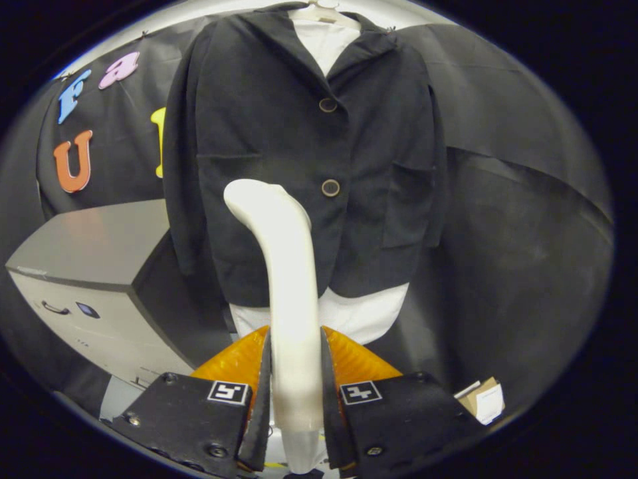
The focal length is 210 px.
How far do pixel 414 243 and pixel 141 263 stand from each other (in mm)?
407

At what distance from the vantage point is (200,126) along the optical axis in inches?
7.63

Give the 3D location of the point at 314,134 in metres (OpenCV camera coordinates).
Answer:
(-0.003, -0.150, 0.236)

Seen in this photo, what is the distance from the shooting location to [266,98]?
7.68 inches

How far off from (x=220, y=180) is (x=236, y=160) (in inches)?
1.32

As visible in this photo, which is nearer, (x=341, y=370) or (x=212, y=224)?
(x=341, y=370)

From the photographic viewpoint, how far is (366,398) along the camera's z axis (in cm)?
5.6

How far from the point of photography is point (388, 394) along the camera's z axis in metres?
0.057

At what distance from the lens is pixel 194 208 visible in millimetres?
267

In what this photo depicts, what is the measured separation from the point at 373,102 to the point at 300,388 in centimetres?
35.5

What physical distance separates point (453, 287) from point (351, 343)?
663mm

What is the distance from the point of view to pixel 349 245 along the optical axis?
0.310 m

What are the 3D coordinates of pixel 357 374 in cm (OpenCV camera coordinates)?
(2.0, 7.2, 8.0)

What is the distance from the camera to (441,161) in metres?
0.319

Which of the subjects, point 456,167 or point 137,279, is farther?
point 456,167

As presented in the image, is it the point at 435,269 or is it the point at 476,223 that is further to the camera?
the point at 435,269

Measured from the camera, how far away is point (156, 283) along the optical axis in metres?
0.213

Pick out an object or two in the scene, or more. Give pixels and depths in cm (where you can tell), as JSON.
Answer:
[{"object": "white shirt", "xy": [364, 313], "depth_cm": 36.9}, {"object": "small cardboard box", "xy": [484, 399]}, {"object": "white garment steamer", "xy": [284, 267], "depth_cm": 12.7}, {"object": "black jacket", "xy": [295, 153], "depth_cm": 24.0}, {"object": "grey cabinet", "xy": [88, 267]}]
